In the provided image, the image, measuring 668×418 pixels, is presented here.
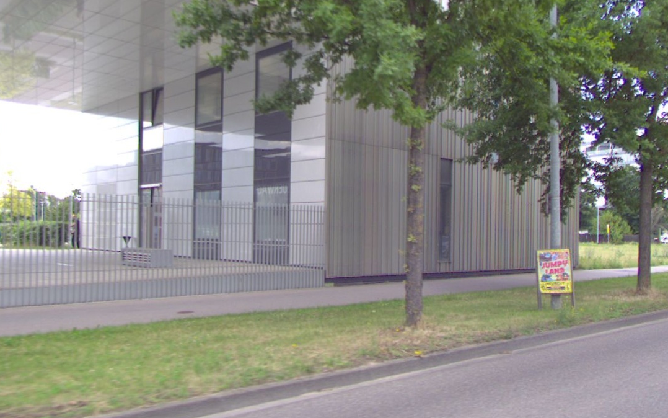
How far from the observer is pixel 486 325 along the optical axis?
9.94 meters

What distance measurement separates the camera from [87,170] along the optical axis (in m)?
29.5

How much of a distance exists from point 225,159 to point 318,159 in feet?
15.4

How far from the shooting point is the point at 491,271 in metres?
23.9

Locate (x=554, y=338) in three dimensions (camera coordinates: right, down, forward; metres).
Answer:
(3.29, 1.88, 9.54)

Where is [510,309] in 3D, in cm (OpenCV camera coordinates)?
(360, 199, 1295)

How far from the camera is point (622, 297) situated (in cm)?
1489

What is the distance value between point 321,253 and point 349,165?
2.76 m

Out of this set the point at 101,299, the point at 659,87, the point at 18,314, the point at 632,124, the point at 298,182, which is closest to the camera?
the point at 18,314

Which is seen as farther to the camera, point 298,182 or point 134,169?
point 134,169

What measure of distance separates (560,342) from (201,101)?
54.1 ft

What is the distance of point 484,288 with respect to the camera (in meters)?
18.6

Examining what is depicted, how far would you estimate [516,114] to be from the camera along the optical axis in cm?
1738

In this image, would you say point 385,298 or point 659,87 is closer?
point 385,298

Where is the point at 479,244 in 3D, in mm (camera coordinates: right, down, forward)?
(5359, 1280, 23354)

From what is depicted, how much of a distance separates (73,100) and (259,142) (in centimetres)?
1261

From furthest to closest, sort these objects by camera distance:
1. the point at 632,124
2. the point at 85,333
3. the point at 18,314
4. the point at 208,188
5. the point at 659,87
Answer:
1. the point at 208,188
2. the point at 659,87
3. the point at 632,124
4. the point at 18,314
5. the point at 85,333

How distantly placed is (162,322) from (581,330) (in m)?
6.86

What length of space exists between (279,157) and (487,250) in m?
9.23

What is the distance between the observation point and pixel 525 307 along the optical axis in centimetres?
1356

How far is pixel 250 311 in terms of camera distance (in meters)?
11.7

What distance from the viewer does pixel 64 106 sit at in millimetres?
28851

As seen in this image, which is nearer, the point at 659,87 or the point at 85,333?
the point at 85,333
